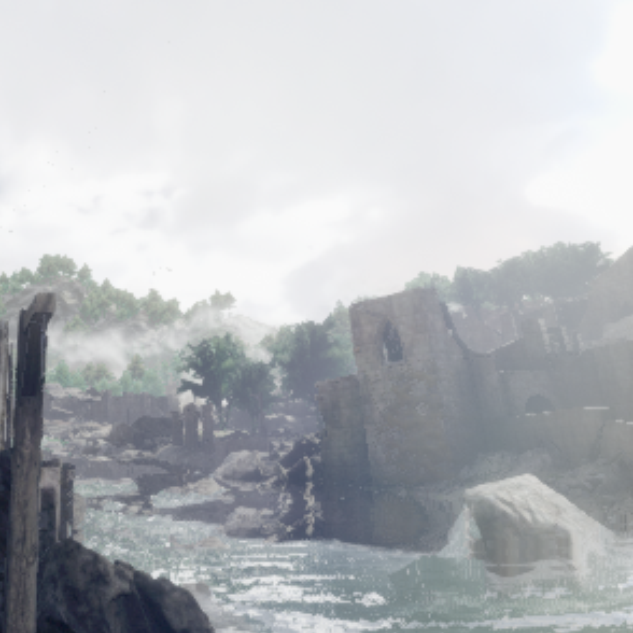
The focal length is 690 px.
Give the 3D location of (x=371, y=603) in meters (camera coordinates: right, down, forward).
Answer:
(1.63, 9.61, 27.33)

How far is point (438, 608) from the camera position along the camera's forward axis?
26294 millimetres

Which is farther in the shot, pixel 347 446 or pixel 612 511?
pixel 347 446

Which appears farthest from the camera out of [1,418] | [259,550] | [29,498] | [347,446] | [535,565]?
[347,446]

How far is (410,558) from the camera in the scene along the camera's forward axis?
1359 inches

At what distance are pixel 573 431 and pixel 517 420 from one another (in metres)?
5.19

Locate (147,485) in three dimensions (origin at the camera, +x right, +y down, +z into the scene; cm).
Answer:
(-1643, 1526, 6845)

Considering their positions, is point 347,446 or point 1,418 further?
point 347,446

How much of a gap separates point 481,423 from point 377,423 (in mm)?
6348

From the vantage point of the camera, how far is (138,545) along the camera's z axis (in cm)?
3679

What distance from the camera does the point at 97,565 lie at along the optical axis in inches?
589

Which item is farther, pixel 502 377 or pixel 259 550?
pixel 502 377

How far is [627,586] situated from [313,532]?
17.8 metres

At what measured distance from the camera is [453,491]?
41.7 m

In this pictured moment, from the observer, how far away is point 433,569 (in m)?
26.6

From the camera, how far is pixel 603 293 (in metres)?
81.7

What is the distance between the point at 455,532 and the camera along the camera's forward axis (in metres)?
33.9

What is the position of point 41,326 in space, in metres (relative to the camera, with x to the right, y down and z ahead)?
(-2.70, 0.07, 6.60)

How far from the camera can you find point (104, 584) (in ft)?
48.9

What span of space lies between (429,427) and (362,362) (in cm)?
619

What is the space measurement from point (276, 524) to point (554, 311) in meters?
51.1

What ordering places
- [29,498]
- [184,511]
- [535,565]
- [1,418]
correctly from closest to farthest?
[29,498]
[535,565]
[1,418]
[184,511]

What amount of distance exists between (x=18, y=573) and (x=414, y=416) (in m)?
39.8
